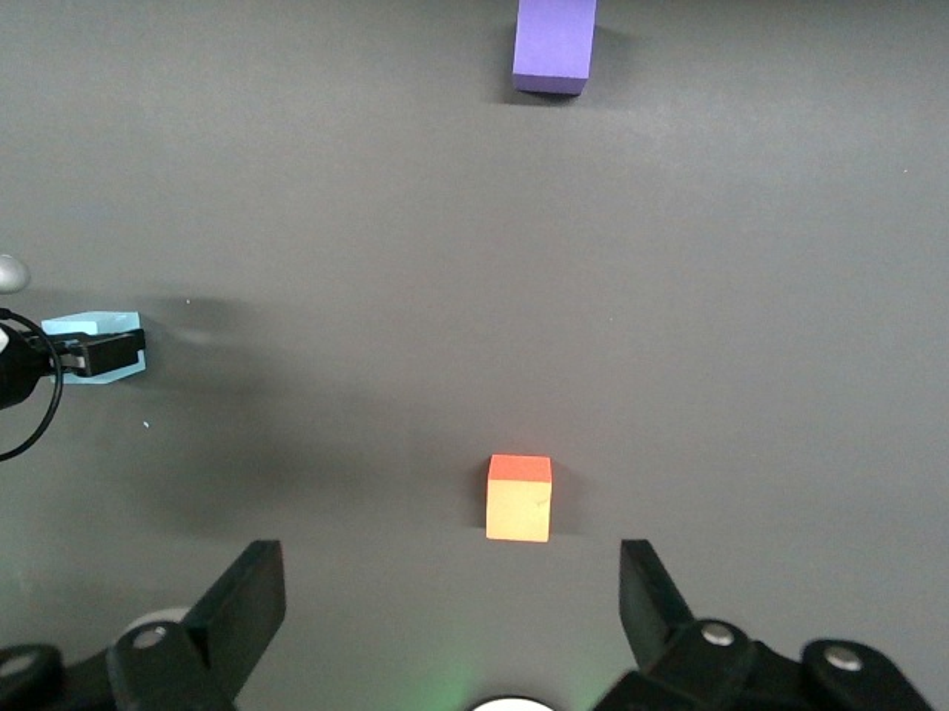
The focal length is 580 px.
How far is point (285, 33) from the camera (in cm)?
52.5
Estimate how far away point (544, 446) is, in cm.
59.7
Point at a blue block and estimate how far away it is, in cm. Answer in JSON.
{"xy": [104, 322], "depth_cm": 55.9}
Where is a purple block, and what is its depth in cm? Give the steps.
Location: (556, 42)
Edge pixels: (515, 42), (592, 49)
Apparent size = sqrt((592 - 515)^2 + (49 - 42)^2) = 77 px
Actual size ≈ 6.2 cm
Distance from the camera = focal length * actual size / apparent size = 580 * 6.2 / 77 = 46.7 cm
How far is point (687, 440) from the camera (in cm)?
58.3
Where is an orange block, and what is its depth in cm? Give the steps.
Location: (519, 499)
Edge pixels: (516, 541), (521, 456)
Apparent size = sqrt((521 - 516)^2 + (541 - 456)^2) = 85 px
Actual size ≈ 8.5 cm
Distance from the camera = focal length * actual size / apparent size = 580 * 8.5 / 85 = 58.0 cm
